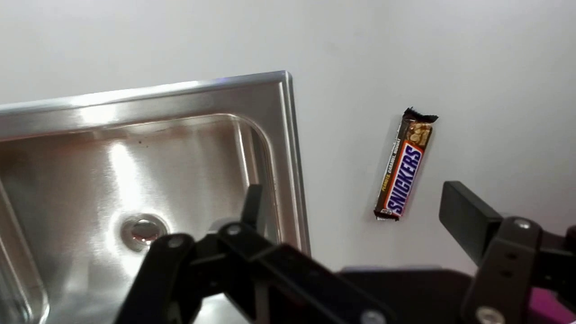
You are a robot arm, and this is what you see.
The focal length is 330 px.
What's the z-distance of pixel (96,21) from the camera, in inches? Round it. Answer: 12 inches from the camera.
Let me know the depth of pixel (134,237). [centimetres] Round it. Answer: Maybe 49 centimetres.
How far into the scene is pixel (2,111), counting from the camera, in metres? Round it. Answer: That's 0.32 metres.
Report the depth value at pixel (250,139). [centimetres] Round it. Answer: That's 43 centimetres.
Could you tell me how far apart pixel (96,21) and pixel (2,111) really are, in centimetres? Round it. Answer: My estimate is 13 centimetres.
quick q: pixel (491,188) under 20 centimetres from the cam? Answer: no
